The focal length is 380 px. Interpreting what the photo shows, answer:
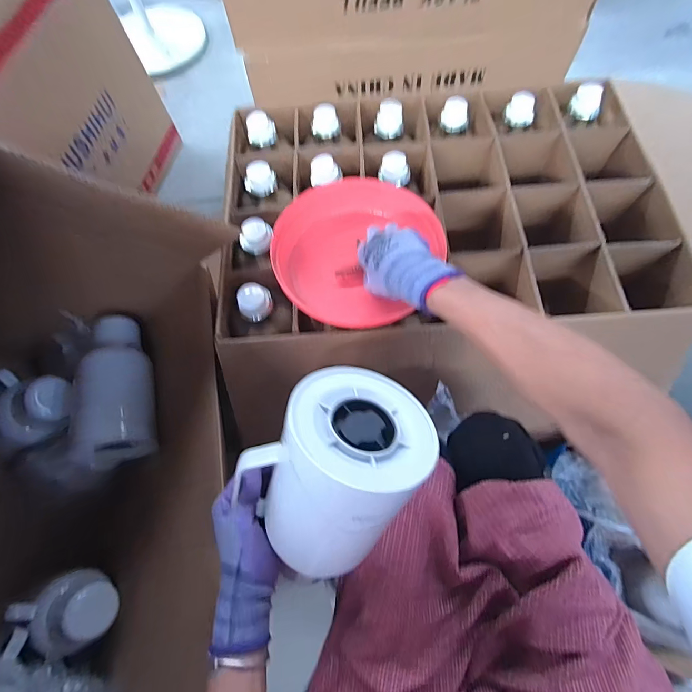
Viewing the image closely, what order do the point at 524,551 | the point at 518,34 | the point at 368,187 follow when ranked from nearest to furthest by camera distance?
the point at 524,551 < the point at 368,187 < the point at 518,34

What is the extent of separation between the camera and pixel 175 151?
124.1 cm

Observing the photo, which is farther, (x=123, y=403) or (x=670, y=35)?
(x=670, y=35)

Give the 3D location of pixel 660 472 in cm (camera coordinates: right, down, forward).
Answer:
(18.8, 7.5, 22.6)

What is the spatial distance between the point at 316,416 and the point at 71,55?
1079 mm

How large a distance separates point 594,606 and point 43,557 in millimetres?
947

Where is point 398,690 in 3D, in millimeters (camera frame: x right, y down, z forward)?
(51, 332, 365)

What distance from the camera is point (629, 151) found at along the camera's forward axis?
0.637m

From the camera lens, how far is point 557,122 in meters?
0.664

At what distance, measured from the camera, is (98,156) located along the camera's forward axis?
957 mm

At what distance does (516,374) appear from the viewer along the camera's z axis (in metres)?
0.320

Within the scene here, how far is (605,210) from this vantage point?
2.147 ft

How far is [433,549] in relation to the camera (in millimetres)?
391

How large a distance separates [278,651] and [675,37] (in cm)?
220.2

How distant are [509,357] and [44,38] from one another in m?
1.119

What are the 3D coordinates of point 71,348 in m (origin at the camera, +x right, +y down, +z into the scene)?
(-0.543, 0.006, 0.748)

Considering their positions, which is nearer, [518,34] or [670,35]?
[518,34]

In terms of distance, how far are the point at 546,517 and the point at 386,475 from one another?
0.215 metres

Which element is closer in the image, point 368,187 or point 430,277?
point 430,277

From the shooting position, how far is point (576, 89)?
25.82 inches

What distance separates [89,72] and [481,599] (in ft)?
4.223

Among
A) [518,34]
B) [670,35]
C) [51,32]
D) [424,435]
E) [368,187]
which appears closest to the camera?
[424,435]

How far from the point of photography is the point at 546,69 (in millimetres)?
783
